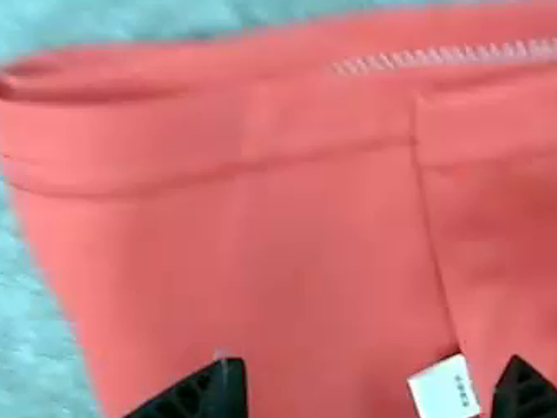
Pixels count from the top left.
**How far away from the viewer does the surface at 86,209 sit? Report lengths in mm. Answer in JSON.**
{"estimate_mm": 182}

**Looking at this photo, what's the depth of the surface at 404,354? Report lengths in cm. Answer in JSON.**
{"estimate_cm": 20.4}

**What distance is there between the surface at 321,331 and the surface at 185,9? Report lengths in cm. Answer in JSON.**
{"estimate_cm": 9.0}

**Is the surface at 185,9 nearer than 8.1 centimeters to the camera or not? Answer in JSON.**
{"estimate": false}

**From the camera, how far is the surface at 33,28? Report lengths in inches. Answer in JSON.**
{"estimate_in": 6.6}

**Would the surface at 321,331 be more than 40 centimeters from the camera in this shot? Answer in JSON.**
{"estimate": false}

